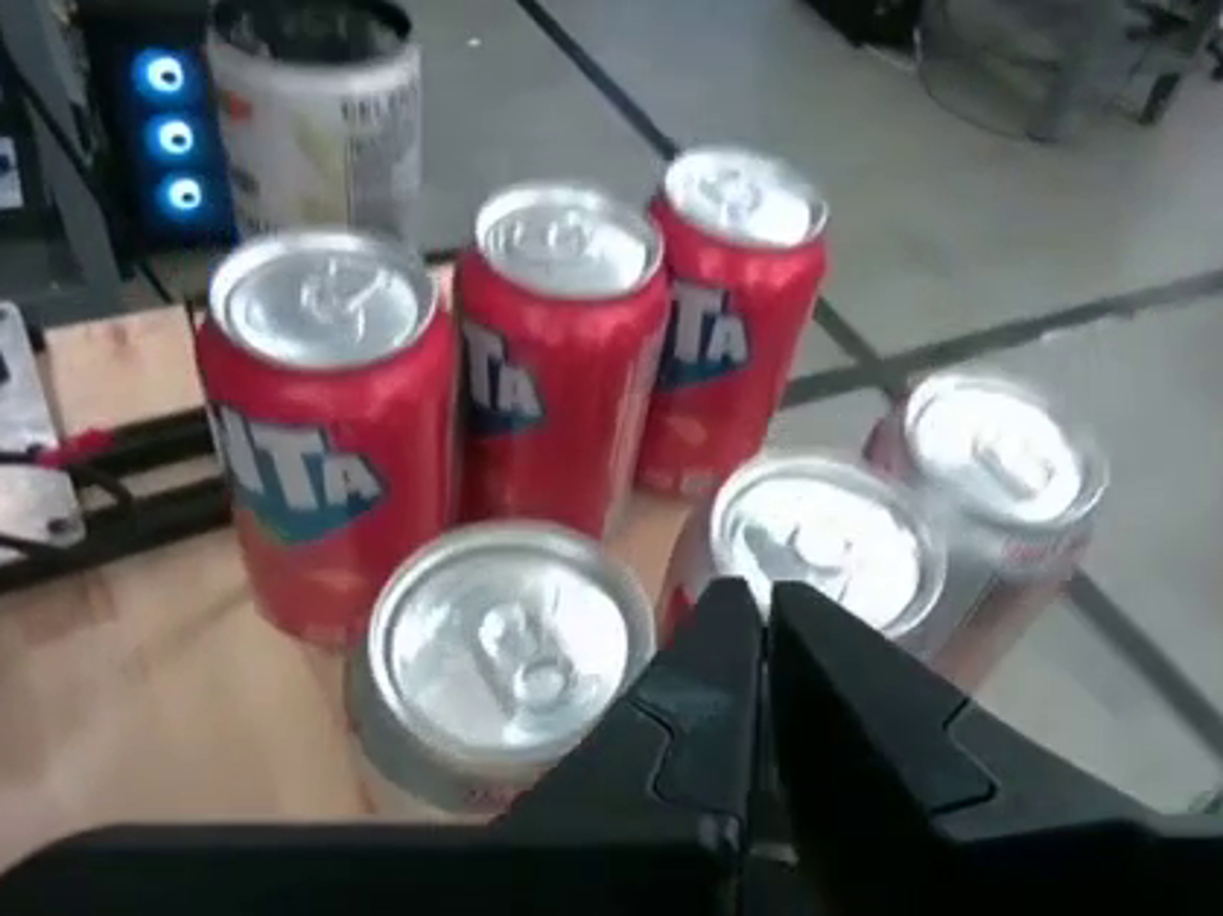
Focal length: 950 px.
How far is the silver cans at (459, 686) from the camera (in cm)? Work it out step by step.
True size ≈ 5.9 cm
Edge pixels: (378, 768), (597, 549)
Apparent size = √((597 − 378)² + (768 − 549)²) = 310 px
Depth = focal length × true size ÷ apparent size = 950 × 5.9 ÷ 310 = 18.1 cm
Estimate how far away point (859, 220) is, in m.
2.465
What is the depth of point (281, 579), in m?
0.274
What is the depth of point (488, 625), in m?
0.183
